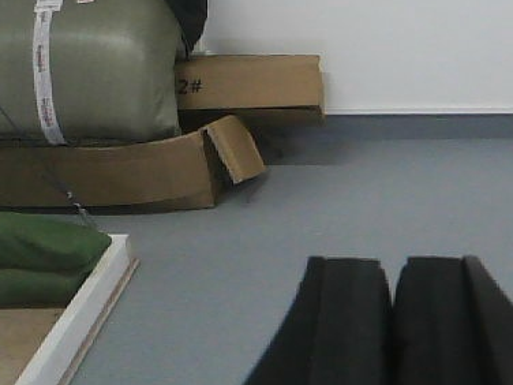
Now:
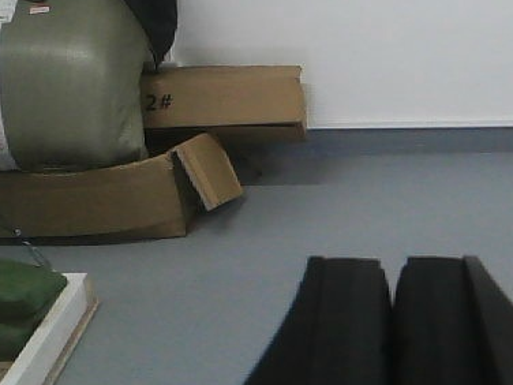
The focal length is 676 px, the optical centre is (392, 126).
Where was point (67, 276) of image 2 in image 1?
[112, 236]
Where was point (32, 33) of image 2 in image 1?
[79, 21]
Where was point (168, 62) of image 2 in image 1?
[198, 50]
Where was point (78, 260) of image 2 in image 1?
[118, 226]
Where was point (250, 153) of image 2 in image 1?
[272, 135]
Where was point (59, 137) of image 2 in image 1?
[103, 114]
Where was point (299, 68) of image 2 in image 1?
[318, 58]
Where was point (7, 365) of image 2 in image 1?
[61, 308]
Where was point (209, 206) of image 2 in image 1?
[236, 180]
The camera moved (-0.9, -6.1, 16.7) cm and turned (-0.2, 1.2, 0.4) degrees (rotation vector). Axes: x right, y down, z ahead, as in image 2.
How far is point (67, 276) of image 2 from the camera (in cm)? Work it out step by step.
Match in image 1: (112, 236)
Lens distortion: small
With the camera's turn undone = (112, 236) rotated by (0.2, -1.2, -0.4) degrees = (96, 237)
Shift in y = 237 − 276 = -39 px
Pixels from centre = 237 − 126 = 111 px
Depth = (focal length × move down − pixels from centre × move ahead) / shift = (676 × (-6.1) − 111 × 16.7) / (-39) = (-4123.6 − 1853.7) / (-39) = -5977.3 / (-39) = 153.3 cm
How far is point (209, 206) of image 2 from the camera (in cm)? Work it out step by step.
Match in image 1: (236, 180)
Lens distortion: small
With the camera's turn undone = (236, 180) rotated by (0.2, -1.2, -0.4) degrees = (221, 179)
Shift in y = 179 − 206 = -27 px
Pixels from centre = 179 − 126 = 53 px
Depth = (focal length × move down − pixels from centre × move ahead) / shift = (676 × (-6.1) − 53 × 16.7) / (-27) = (-4123.6 − 885.1) / (-27) = -5008.7 / (-27) = 185.5 cm
